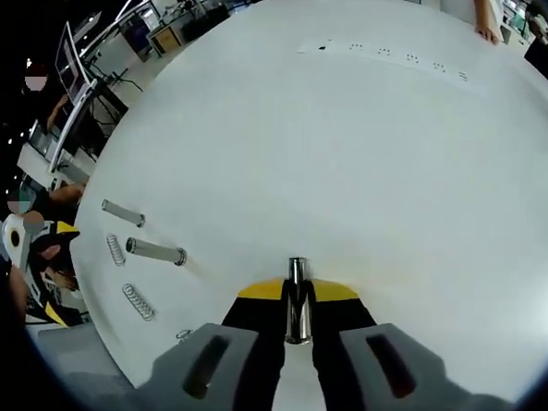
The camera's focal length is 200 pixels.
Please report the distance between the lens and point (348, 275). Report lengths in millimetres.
Roughly 115mm from the viewpoint.
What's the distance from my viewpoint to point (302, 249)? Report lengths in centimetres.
Looks like 13.1cm.
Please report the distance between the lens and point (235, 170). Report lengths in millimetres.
I'd estimate 176mm.
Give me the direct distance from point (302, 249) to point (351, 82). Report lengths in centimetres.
19.7cm
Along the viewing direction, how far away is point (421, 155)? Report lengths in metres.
The camera is 0.128m from point (421, 155).
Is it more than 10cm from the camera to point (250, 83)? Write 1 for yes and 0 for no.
1
